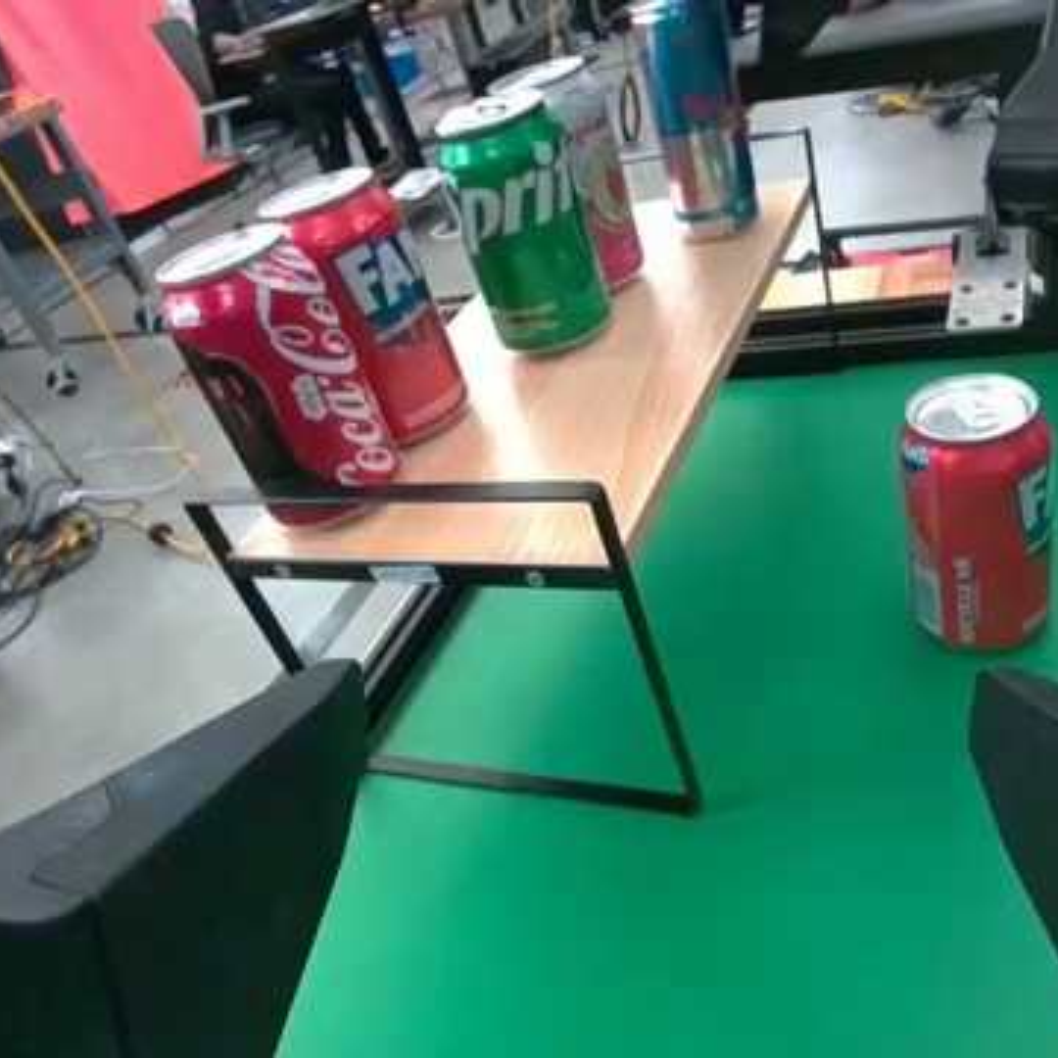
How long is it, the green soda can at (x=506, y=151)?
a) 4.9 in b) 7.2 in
a)
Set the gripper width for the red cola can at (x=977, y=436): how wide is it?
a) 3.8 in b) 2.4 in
b)
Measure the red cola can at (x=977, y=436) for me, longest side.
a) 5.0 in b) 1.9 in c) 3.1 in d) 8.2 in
a)
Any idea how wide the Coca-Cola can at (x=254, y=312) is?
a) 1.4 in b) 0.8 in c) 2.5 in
c)
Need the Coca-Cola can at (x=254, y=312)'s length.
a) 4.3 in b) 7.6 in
a)
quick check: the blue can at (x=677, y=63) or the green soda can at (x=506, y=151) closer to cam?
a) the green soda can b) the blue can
a)
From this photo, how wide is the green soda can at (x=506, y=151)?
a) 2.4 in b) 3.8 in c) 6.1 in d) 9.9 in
a)
